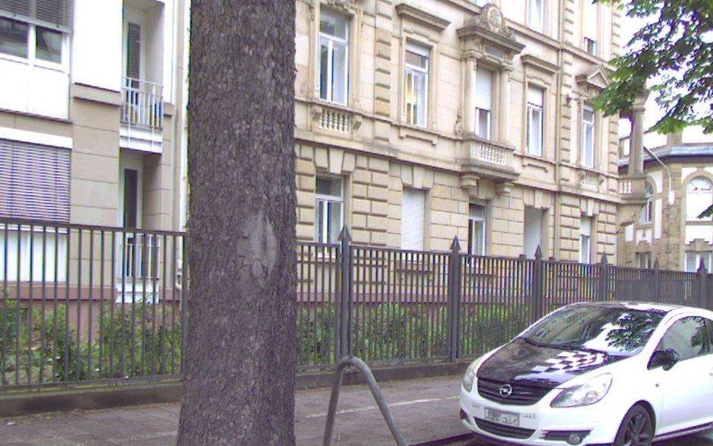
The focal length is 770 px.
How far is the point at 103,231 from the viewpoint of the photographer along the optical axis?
330 inches

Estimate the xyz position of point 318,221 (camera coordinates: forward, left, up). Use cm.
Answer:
(1913, 94, 1)

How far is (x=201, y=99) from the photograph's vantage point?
13.8ft

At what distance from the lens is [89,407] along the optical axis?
7.95m

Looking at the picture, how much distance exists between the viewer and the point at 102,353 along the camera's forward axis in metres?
8.25

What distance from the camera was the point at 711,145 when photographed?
124 ft

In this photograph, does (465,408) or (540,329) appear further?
(540,329)

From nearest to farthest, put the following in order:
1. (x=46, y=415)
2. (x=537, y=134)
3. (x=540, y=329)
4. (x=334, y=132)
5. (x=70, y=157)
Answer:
(x=46, y=415)
(x=540, y=329)
(x=70, y=157)
(x=334, y=132)
(x=537, y=134)

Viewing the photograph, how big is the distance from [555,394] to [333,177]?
44.2 ft

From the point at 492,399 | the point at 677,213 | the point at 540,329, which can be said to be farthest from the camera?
the point at 677,213

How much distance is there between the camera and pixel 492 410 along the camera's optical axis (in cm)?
681

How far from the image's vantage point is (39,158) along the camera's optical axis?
13.8 metres

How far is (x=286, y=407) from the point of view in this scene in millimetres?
8643

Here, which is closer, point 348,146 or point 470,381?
point 470,381

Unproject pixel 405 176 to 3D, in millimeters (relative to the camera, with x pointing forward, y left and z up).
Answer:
(20823, -1279, 1190)

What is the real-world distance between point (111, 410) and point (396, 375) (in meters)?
4.81

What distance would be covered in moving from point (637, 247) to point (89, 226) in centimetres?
3679

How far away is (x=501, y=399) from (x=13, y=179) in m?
10.2

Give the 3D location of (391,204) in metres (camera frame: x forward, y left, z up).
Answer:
(20.42, -0.90, 0.46)

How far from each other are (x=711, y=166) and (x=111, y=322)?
35581 millimetres

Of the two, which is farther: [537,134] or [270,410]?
[537,134]

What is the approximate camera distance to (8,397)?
7387mm

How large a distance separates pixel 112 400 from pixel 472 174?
51.6ft
